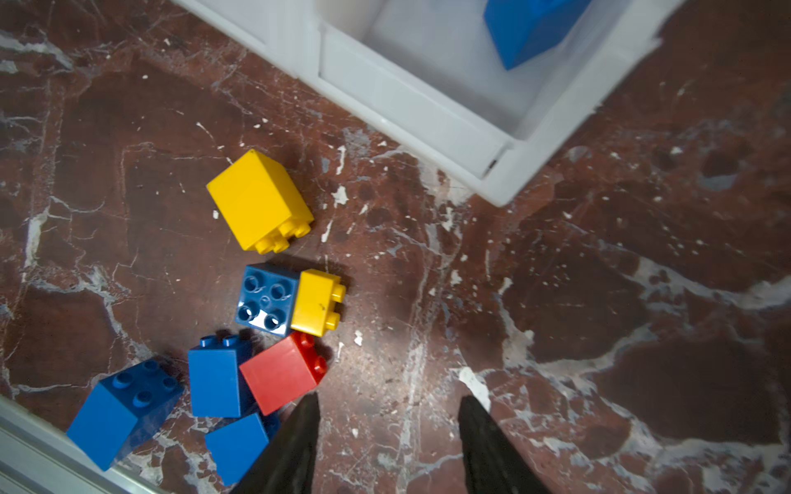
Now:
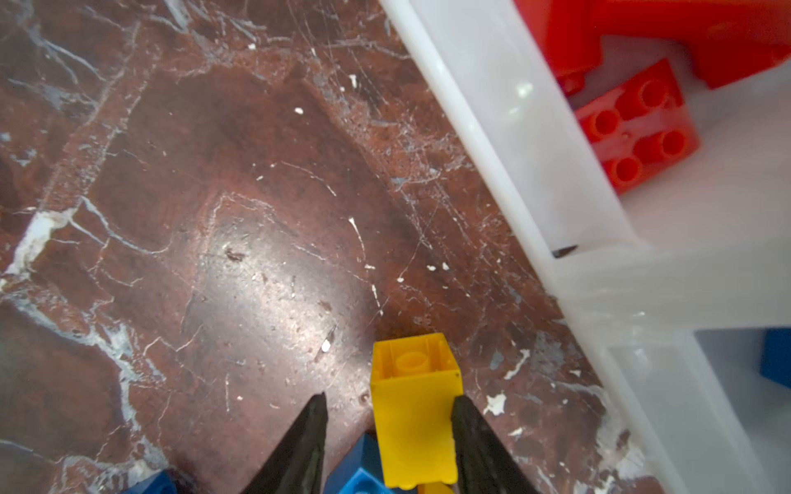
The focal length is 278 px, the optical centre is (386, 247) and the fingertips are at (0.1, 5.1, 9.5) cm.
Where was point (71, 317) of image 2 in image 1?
[66, 277]
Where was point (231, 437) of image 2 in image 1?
[183, 312]
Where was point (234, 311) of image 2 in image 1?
[153, 221]
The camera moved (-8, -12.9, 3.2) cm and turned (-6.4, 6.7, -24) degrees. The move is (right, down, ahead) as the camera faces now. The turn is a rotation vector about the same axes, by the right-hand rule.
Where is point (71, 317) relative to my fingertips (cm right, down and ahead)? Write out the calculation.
In image 1: (66, 277)
Lens distortion: small
Corrected for the turn = (66, 277) rotated by (6.4, -6.7, 24) degrees = (-4, 84)
Shift in y = 84 − 317 = -233 px
Pixels from centre = 84 − 247 = -163 px
Depth = (focal length × move down − pixels from centre × move ahead) / shift = (278 × (-12.9) − (-163) × 3.2) / (-233) = (-3586.2 − (-521.6)) / (-233) = -3064.6 / (-233) = 13.2 cm
Right of the camera ≈ -15.0 cm
Down from the camera ≈ 3.1 cm
From the fingertips = (right, down, depth) − fingertips = (-15.0, 3.1, 13.2) − (0.1, 5.1, 9.5) = (-15.1, -2.0, 3.7) cm
Between the fingers? no
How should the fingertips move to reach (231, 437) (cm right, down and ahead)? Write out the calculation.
In image 1: (183, 312)
Lens distortion: small
Corrected for the turn = (183, 312) rotated by (6.4, -6.7, 24) degrees = (126, 182)
Shift in y = 182 − 437 = -255 px
Pixels from centre = 182 − 247 = -65 px
Depth = (focal length × move down − pixels from centre × move ahead) / shift = (278 × (-12.9) − (-65) × 3.2) / (-255) = (-3586.2 − (-208)) / (-255) = -3378.2 / (-255) = 13.2 cm
Right of the camera ≈ -7.3 cm
Down from the camera ≈ 8.4 cm
From the fingertips = (right, down, depth) − fingertips = (-7.3, 8.4, 13.2) − (0.1, 5.1, 9.5) = (-7.4, 3.3, 3.7) cm
Between the fingers? no
